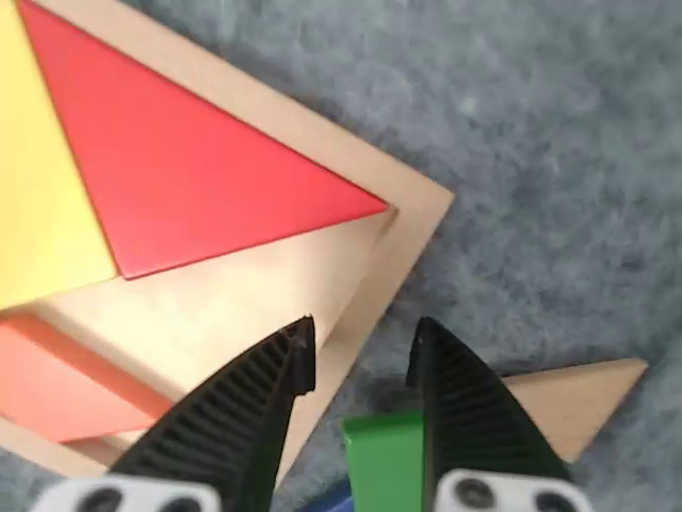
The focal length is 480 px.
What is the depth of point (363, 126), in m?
0.124
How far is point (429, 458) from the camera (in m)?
0.084
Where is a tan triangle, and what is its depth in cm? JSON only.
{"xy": [569, 402], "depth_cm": 13.7}
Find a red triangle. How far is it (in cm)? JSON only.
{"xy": [188, 186], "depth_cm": 12.2}
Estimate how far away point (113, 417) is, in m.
0.138
